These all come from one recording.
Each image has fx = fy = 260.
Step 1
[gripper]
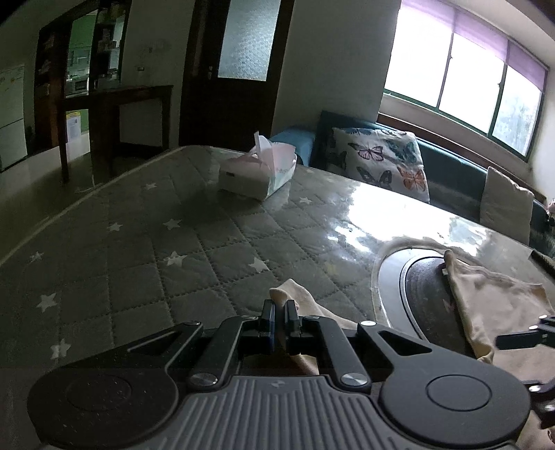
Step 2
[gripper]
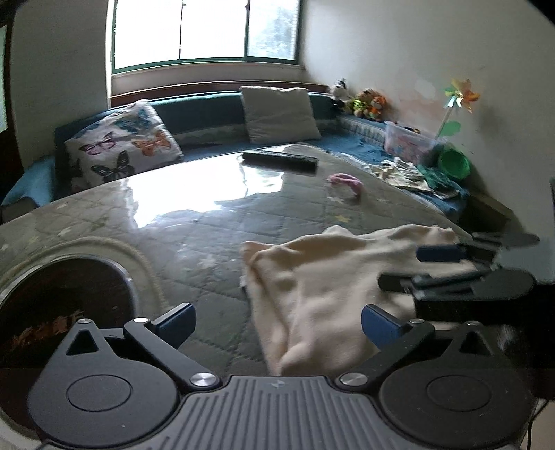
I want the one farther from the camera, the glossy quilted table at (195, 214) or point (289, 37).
point (289, 37)
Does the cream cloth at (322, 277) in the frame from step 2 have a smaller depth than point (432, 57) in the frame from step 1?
yes
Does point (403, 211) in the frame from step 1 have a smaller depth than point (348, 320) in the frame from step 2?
no
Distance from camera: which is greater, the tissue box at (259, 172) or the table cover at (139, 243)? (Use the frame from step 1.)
tissue box
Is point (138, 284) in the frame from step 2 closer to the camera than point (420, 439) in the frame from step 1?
no
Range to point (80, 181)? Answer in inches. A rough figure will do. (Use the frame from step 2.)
42
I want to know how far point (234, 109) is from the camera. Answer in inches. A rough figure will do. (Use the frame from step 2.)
67
